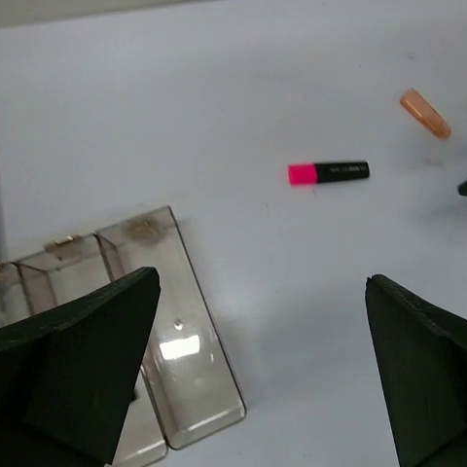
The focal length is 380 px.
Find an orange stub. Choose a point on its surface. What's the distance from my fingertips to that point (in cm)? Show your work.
Where the fingertips would meet: at (259, 279), depth ~ 14.9 cm
Orange stub: at (413, 101), depth ~ 52.9 cm
Ahead = object depth - fingertip depth = 52.9 - 14.9 = 38.0 cm
Right of the fingertips ~ 19.8 cm
Down from the fingertips ~ -20.5 cm
Straight-line distance = sqrt(ahead**2 + right**2 + down**2) = sqrt(38.0**2 + 19.8**2 + (-20.5)**2) = 47.5 cm
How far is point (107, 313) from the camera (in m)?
0.11
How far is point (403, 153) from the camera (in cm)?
51.9
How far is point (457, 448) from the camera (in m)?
0.08
